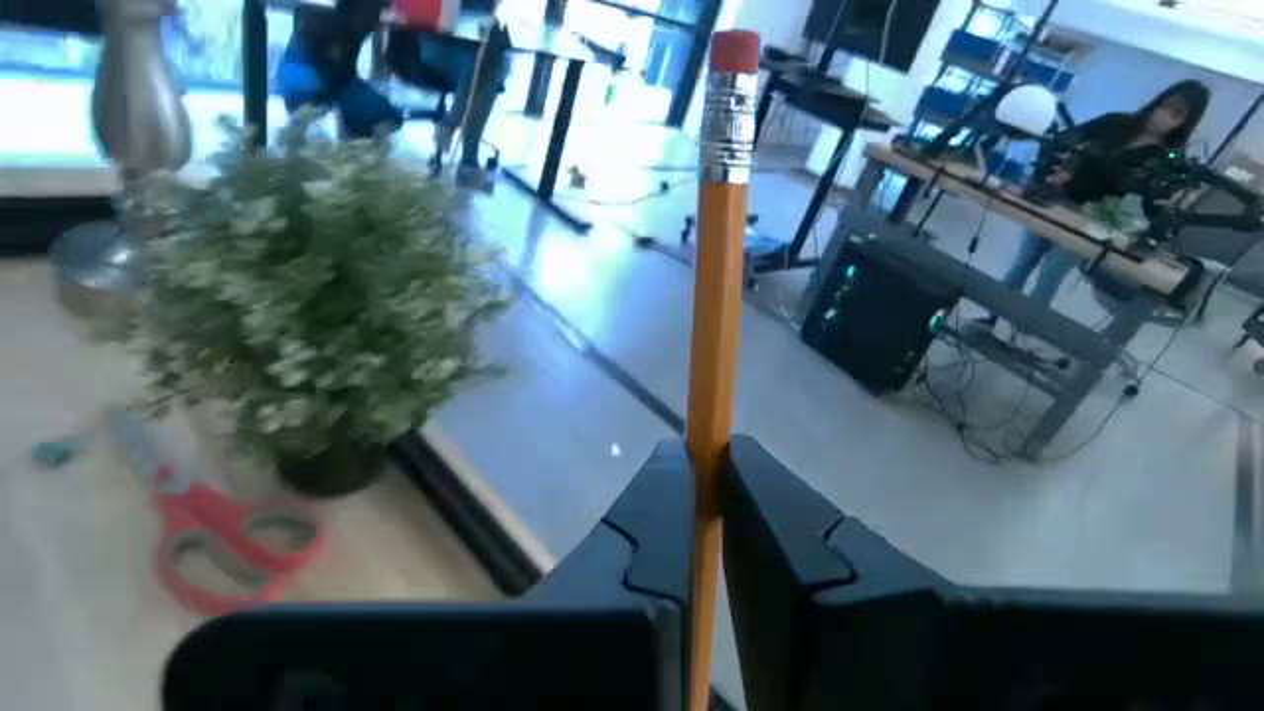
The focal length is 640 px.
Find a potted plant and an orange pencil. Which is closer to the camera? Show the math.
Potted plant: at (318, 293), depth: about 29.4 cm
Orange pencil: at (735, 46), depth: about 9.0 cm
Comparison: 9.0 < 29.4
Answer: orange pencil
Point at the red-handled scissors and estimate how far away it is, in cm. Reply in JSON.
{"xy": [257, 542], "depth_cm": 35.8}
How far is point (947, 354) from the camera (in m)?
2.978
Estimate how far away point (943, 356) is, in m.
2.972
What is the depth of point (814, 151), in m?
3.653
